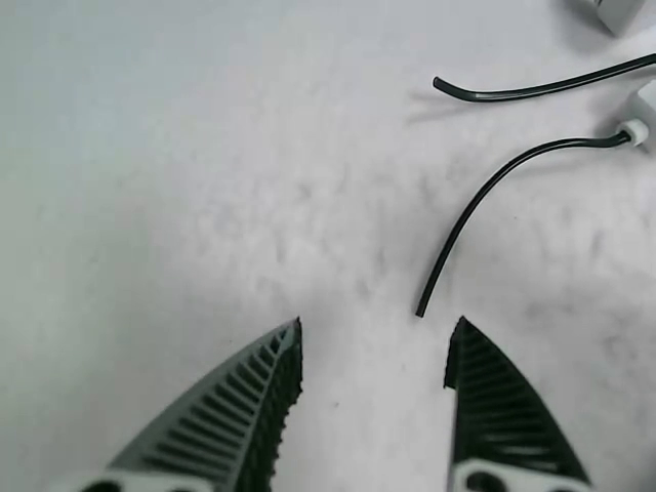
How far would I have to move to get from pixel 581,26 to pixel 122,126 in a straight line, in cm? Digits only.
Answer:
21.1
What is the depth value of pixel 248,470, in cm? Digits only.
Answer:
8.2
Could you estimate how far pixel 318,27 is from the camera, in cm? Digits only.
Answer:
22.0
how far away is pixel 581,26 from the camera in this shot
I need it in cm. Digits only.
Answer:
20.4
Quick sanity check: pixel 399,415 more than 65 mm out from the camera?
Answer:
yes
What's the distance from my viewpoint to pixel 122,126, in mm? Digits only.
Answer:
219
